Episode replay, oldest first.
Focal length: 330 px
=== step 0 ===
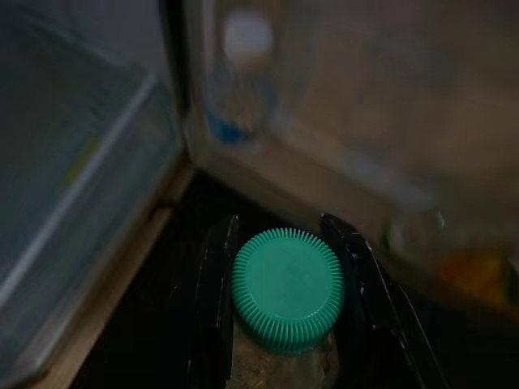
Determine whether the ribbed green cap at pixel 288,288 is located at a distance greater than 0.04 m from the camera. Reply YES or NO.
YES
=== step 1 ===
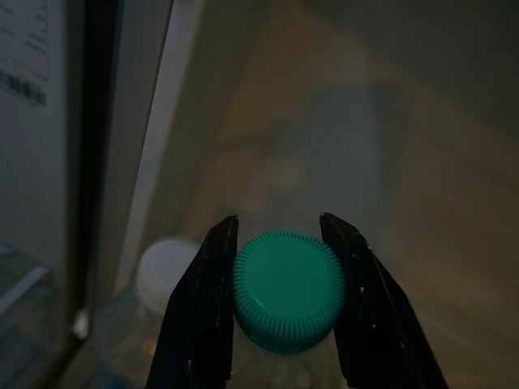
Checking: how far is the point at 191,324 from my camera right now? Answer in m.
0.067 m
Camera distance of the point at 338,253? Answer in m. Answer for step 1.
0.090 m
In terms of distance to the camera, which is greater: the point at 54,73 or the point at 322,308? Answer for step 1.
the point at 54,73
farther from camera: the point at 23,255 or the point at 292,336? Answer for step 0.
the point at 23,255
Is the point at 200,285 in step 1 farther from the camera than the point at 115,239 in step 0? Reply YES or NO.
NO
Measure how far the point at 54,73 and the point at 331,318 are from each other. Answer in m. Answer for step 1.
0.186 m
